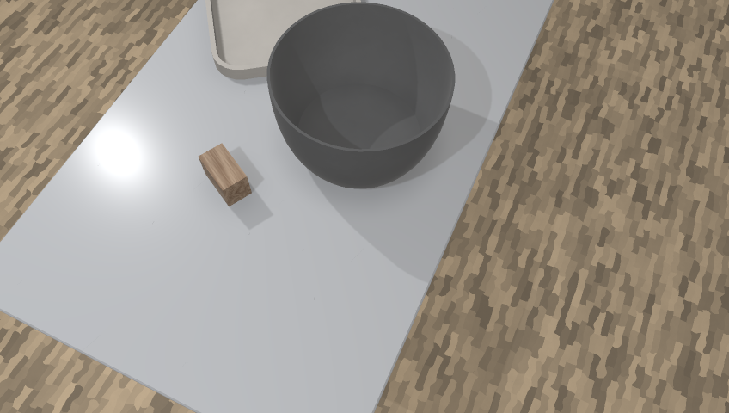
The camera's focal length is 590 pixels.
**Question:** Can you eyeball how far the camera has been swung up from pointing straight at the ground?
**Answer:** 27 degrees

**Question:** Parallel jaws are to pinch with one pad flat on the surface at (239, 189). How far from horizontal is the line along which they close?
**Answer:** 0 degrees

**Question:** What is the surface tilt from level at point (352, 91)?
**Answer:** 0 degrees

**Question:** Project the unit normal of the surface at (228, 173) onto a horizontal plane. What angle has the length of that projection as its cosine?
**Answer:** 90 degrees

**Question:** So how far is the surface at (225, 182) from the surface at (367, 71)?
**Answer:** 10.4 inches

